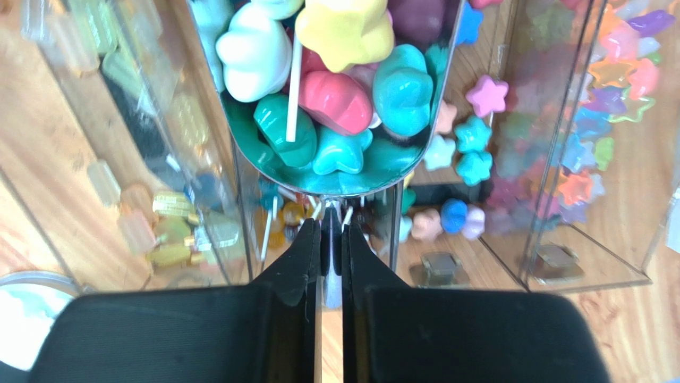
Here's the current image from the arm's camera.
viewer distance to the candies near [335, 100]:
103 mm
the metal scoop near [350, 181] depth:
115 mm
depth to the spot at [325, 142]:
112 mm
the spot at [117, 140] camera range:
209 mm
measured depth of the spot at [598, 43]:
182 mm
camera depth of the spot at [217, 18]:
97 mm
